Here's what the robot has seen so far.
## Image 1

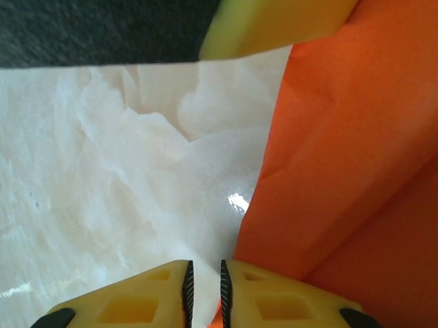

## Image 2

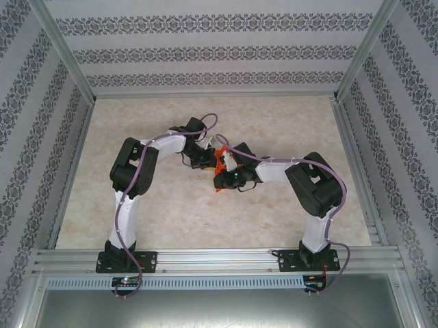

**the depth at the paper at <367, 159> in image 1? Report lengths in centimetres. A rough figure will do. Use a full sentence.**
The paper at <367, 159> in image 1 sits 7 cm from the camera.

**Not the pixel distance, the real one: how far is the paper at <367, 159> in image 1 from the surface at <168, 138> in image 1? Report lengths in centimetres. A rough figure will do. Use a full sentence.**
Measured in 3D, the distance from the paper at <367, 159> in image 1 to the surface at <168, 138> in image 1 is 6 cm.

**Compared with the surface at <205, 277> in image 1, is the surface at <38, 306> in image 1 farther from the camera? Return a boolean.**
true

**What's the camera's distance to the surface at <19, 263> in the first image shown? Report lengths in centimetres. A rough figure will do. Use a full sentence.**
In camera coordinates, the surface at <19, 263> in the first image shown has a depth of 22 cm.

